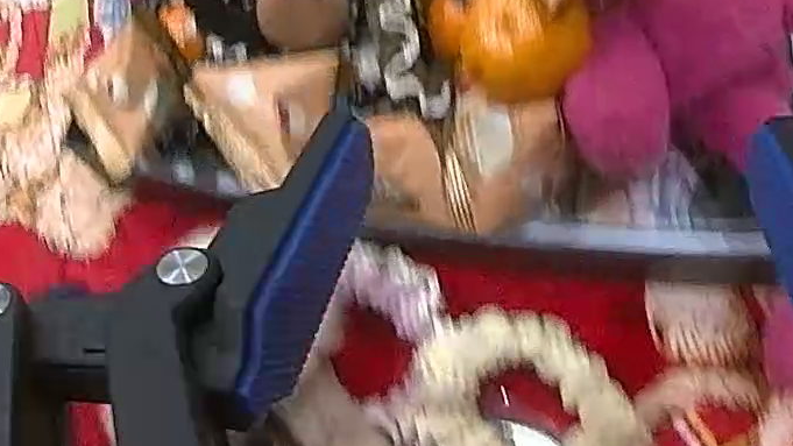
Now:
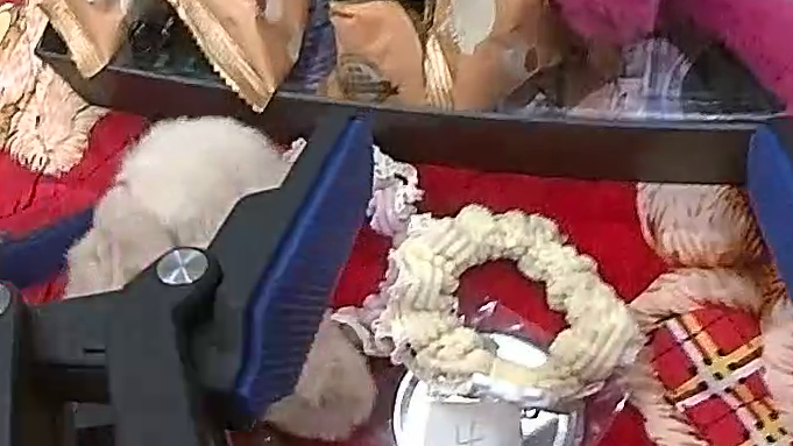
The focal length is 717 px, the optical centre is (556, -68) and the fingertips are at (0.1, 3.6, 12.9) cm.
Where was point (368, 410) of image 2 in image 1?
out of view
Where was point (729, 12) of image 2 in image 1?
[737, 132]
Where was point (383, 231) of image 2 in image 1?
[408, 337]
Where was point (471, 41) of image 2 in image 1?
[489, 164]
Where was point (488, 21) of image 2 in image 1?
[506, 147]
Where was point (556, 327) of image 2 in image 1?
[569, 423]
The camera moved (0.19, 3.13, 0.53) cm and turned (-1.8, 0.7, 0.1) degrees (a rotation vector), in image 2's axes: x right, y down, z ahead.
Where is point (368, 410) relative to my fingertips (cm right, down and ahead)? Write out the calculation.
Same point in image 1: out of view, so can't triangulate
Depth ~ 15.5 cm
Right of the camera ~ -5.0 cm
Down from the camera ~ 12.7 cm
From the fingertips = (right, down, depth) - fingertips = (-5.0, 12.7, 15.5) - (0.1, 3.6, 12.9) = (-5.1, 9.1, 2.6) cm
Is that point where the fingertips would close? no
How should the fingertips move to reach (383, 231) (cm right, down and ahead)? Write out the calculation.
Same point in image 1: (408, 337)
Lens distortion: too large to triangulate
Depth ~ 19.1 cm
Right of the camera ~ -5.0 cm
Down from the camera ~ 8.7 cm
From the fingertips = (right, down, depth) - fingertips = (-5.0, 8.7, 19.1) - (0.1, 3.6, 12.9) = (-5.1, 5.1, 6.2) cm
Is that point where the fingertips would close? no
